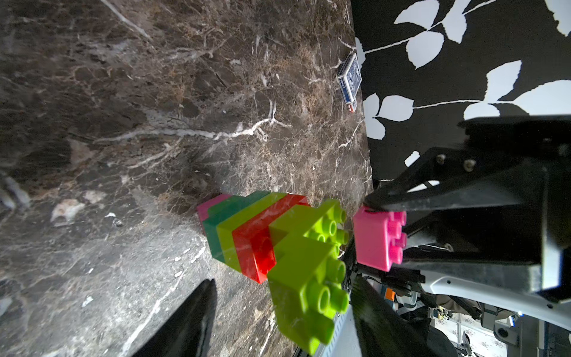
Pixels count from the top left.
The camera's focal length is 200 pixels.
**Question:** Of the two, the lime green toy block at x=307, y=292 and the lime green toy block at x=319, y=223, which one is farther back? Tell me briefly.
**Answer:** The lime green toy block at x=319, y=223 is deeper.

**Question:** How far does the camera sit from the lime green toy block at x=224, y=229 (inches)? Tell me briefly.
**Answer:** It's 5.4 in away.

